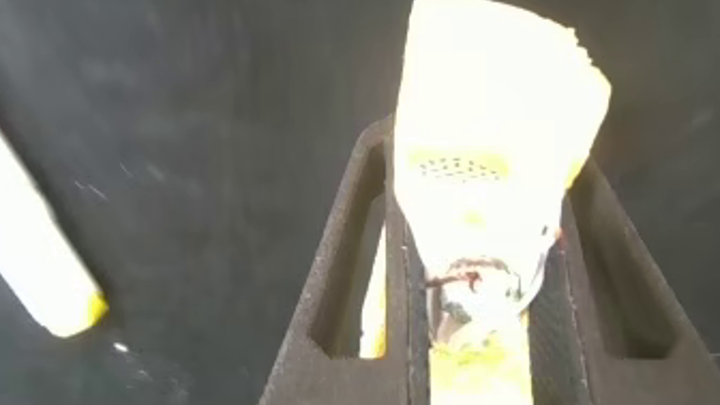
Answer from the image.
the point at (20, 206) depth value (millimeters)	182
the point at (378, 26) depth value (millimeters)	157
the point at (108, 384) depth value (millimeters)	206
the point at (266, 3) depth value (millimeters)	158
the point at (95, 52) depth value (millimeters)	168
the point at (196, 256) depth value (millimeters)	186
